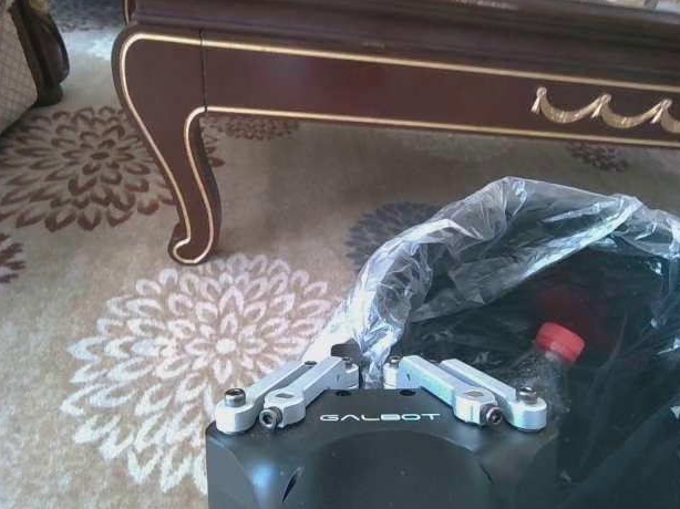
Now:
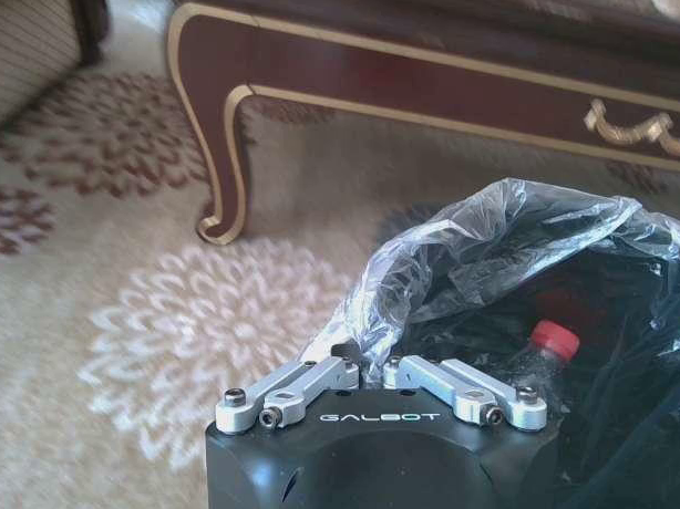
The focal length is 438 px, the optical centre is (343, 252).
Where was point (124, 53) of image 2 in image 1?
[85, 89]
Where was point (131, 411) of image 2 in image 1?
[117, 437]
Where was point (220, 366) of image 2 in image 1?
[204, 384]
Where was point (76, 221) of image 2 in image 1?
[48, 257]
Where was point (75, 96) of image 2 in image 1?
[38, 135]
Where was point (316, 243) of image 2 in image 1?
[290, 254]
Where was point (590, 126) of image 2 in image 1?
[535, 110]
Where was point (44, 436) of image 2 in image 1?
[29, 473]
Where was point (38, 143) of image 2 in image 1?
[2, 185]
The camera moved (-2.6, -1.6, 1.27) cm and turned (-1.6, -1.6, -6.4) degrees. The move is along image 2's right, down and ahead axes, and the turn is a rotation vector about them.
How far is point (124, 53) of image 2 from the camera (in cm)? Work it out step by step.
Same point in image 1: (85, 89)
Lens distortion: small
With the camera's turn undone = (85, 89) rotated by (1.6, 1.6, 6.4) degrees = (119, 50)
Disparity in x = 119 - 124 = -5 px, too small to triangulate
Depth by eye: about 135.3 cm
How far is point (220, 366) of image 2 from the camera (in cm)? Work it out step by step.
Same point in image 1: (204, 384)
Lens distortion: small
With the camera's turn undone = (204, 384) rotated by (1.6, 1.6, 6.4) degrees = (205, 354)
Disparity in x = 205 - 220 = -15 px
Pixels from centre = 205 - 343 = -138 px
Depth = (focal length * move right - pixels from centre * move ahead) / disparity = (438 * (-2.6) - (-138) * 1.27) / (-15) = (-1138.8 - (-175.26)) / (-15) = -963.54 / (-15) = 64.2 cm
